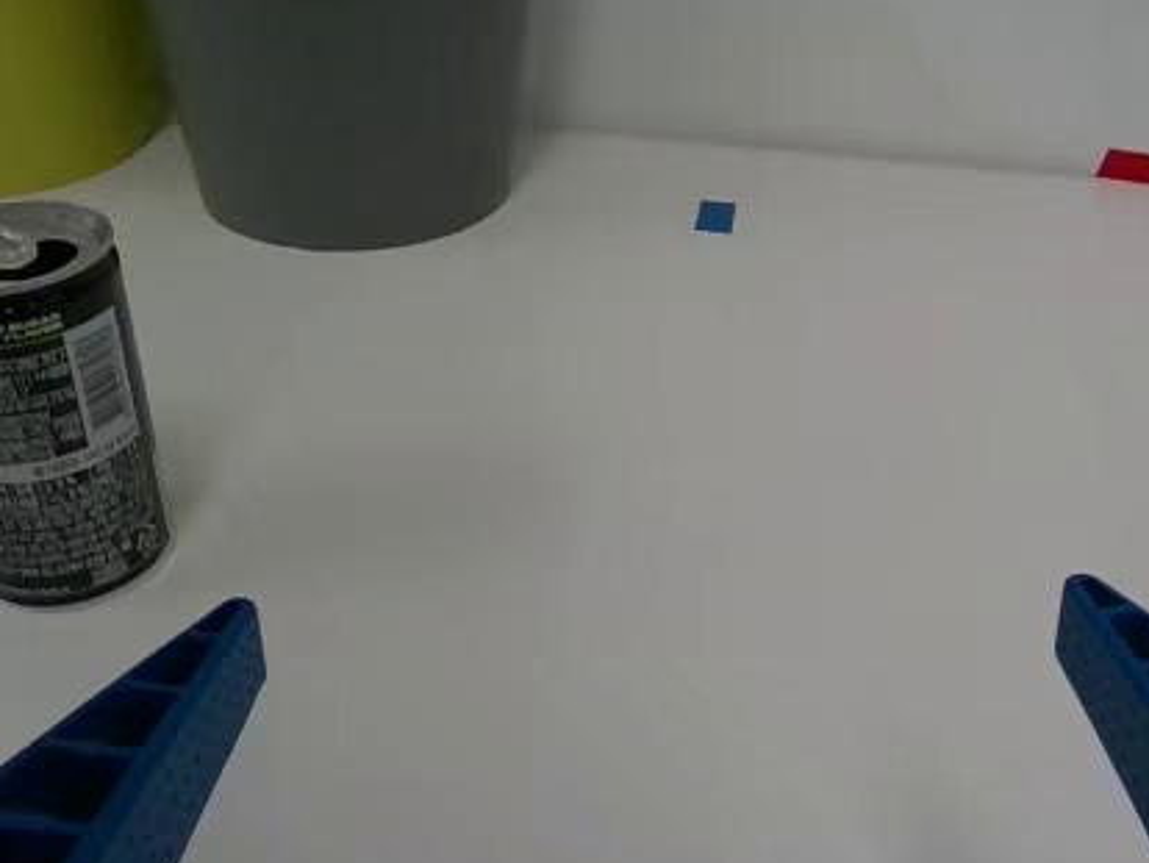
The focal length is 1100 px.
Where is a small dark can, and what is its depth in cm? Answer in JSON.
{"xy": [81, 489], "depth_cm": 29.0}
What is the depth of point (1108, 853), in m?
0.26
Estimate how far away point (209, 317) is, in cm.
45.0
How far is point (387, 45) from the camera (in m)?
0.46
